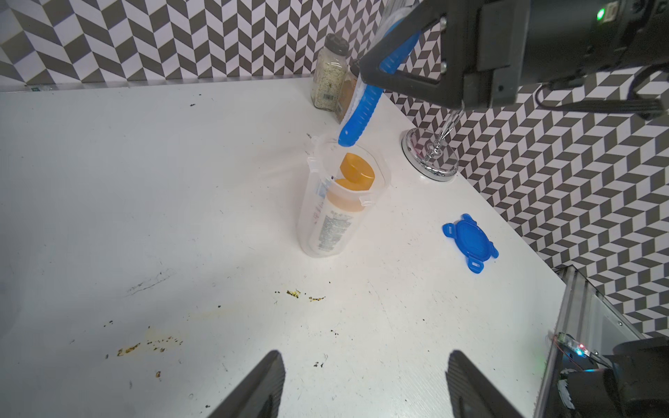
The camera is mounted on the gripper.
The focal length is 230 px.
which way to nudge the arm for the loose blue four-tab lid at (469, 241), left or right right
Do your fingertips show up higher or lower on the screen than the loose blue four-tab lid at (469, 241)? lower
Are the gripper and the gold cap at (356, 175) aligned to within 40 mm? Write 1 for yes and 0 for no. 1
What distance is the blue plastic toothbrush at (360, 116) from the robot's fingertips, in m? 0.178 m
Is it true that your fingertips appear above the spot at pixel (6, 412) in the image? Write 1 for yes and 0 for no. 1
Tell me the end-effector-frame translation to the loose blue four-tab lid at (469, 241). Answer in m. 0.220 m right; 0.144 m down; 0.327 m forward
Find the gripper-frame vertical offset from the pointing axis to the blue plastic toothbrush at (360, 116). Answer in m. 0.074 m up
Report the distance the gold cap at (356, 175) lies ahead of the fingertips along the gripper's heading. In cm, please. 17.7 cm
